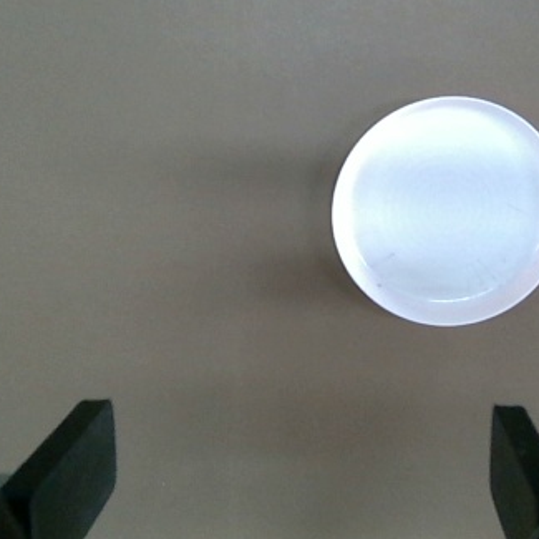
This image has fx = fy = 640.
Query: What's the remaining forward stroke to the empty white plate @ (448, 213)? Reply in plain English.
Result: Something like 35.9 cm.
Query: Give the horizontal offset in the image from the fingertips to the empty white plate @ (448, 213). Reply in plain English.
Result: Just about 9.4 cm to the right.
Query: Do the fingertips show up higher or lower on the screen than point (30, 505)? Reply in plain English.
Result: In the image, the fingertips appear higher than point (30, 505).
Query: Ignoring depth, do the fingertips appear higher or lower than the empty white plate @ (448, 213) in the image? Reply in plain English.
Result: The fingertips are lower in the image.
